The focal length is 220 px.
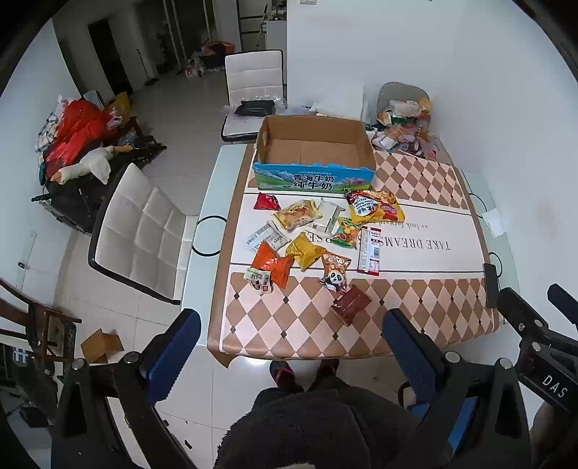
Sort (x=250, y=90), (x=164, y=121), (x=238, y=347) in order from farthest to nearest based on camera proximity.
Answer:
(x=164, y=121) > (x=250, y=90) > (x=238, y=347)

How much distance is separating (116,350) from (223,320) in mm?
1202

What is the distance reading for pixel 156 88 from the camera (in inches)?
102.21

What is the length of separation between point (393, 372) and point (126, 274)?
1421 mm

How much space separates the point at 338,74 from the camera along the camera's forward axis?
3.387 feet

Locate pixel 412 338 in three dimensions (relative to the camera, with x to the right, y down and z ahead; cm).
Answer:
(5.5, 4.2, 8.2)

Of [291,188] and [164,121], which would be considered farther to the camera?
[164,121]

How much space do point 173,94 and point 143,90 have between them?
3.914ft

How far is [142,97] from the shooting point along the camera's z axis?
8.192ft

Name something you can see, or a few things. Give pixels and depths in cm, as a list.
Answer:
- orange packet [272,264]: 55.2 cm
- open cardboard box [313,178]: 58.9 cm
- checked table [415,310]: 50.9 cm
- brown packet [349,302]: 51.7 cm
- large yellow bag [375,209]: 61.9 cm
- red-and-white strip [370,252]: 56.8 cm

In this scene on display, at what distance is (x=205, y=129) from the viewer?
74.70 inches

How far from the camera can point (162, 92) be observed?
247.5cm

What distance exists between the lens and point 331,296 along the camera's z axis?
20.63 inches

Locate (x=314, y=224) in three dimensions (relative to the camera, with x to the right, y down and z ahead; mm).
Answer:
(65, -57, 602)

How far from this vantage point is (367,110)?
1188 mm

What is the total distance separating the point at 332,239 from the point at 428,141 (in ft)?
3.864

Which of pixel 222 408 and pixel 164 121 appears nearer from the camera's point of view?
pixel 222 408

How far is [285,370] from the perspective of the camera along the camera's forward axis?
1.092m
